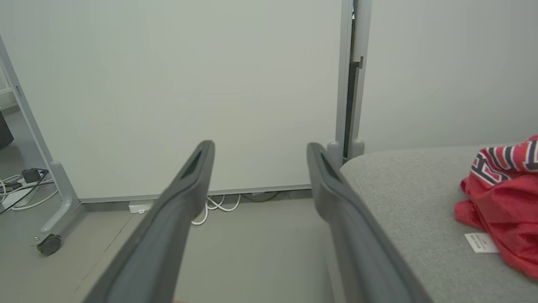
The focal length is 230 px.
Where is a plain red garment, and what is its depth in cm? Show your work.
Pixel: (515, 185)
Opposite edges: (513, 146), (513, 267)
Span in pixels = 267 - 146 = 121 px
Actual span ~ 11.7 cm
Depth = focal length * actual span / span in pixels = 230 * 11.7 / 121 = 22.2 cm
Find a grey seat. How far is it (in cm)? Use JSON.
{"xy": [404, 182], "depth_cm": 36.4}
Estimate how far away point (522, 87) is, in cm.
65.7
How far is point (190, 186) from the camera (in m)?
0.079
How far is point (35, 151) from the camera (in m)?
1.492
